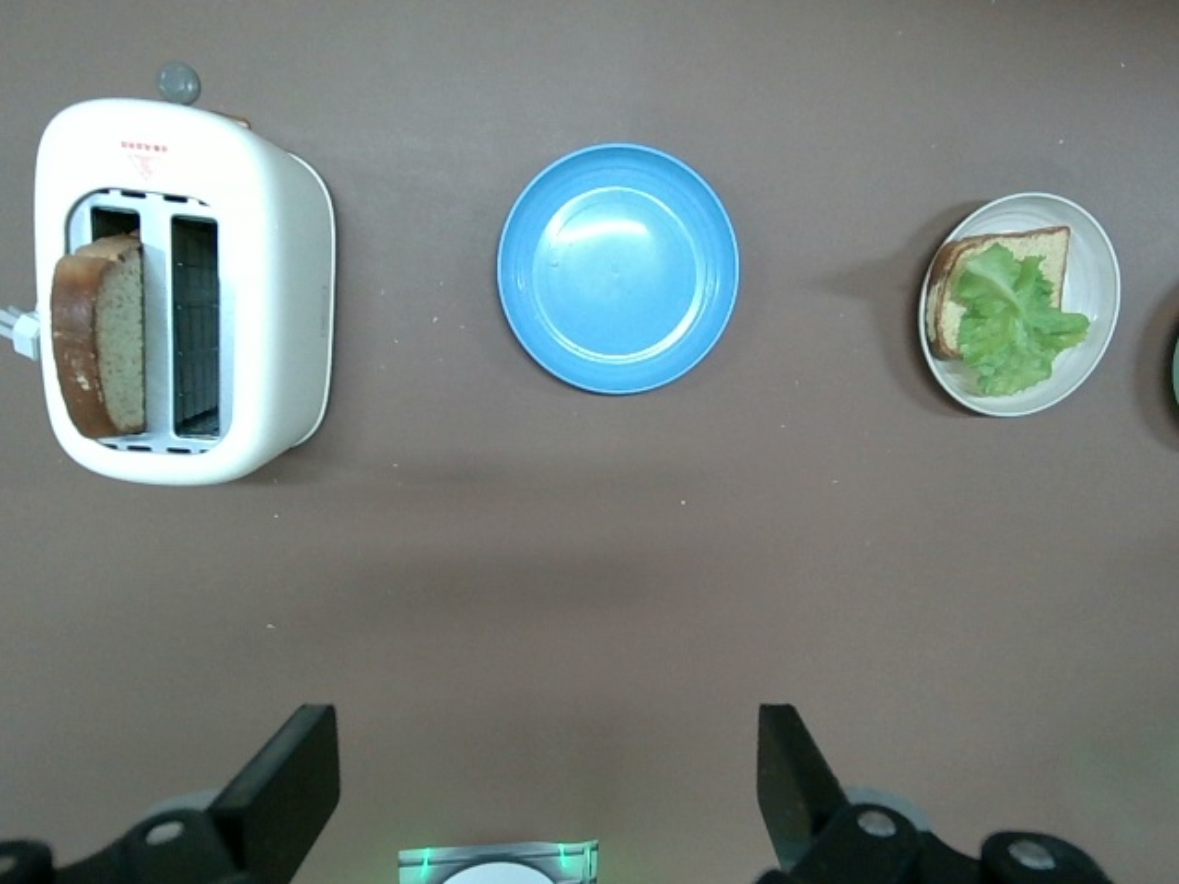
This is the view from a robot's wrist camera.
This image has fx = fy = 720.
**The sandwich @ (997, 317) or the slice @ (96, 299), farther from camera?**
the sandwich

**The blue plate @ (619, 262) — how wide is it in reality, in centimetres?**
19.8 cm

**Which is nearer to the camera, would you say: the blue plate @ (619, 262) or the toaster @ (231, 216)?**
the toaster

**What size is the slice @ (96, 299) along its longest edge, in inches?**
4.2 in

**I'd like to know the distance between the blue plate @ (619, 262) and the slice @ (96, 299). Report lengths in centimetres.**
37.0 cm

